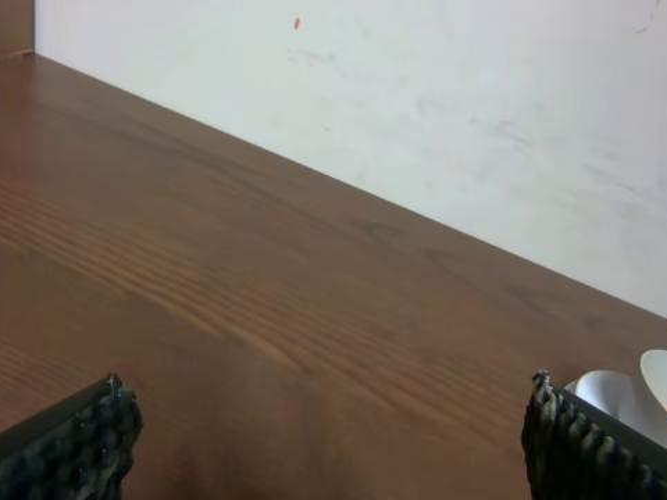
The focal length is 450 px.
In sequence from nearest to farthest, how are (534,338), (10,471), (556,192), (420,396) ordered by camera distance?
(10,471), (420,396), (534,338), (556,192)

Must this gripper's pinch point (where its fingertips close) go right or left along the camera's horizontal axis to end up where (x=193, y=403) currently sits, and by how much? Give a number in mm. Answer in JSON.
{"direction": "left", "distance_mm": 85}

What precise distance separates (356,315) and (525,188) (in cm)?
32.5

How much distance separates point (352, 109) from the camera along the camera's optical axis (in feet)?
1.919

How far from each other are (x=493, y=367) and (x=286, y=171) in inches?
13.79

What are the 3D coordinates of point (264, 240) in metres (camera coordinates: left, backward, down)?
(0.067, -0.445, -0.009)

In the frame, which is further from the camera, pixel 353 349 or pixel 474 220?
pixel 474 220

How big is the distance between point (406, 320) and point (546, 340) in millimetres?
167

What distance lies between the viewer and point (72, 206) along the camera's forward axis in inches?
15.35

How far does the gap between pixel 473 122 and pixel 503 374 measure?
31.4 centimetres

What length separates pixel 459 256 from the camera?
562 millimetres

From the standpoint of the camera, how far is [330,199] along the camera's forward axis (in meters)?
0.571

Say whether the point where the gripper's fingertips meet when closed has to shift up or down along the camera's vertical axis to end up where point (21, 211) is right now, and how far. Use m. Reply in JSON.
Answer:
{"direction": "up", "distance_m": 0.064}

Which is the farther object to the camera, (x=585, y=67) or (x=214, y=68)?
(x=214, y=68)

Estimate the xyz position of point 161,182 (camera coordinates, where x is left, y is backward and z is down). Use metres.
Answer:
(0.178, -0.469, -0.070)

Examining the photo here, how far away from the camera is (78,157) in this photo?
1.495ft

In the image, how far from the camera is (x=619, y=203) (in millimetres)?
565

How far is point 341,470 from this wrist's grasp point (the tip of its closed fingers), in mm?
202

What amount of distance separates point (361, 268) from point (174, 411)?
0.245 metres

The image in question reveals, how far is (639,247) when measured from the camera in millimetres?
585

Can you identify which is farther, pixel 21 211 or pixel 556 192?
pixel 556 192

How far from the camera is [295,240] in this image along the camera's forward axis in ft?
1.520

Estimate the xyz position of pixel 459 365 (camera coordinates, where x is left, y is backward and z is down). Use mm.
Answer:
(-108, -387, 100)

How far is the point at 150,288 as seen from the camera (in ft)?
1.121

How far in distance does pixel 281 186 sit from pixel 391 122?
165 mm

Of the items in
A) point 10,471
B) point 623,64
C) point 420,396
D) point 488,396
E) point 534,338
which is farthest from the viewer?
point 623,64

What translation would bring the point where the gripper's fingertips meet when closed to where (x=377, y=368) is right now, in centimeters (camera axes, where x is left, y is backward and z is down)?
(-3.5, -25.7, 5.9)
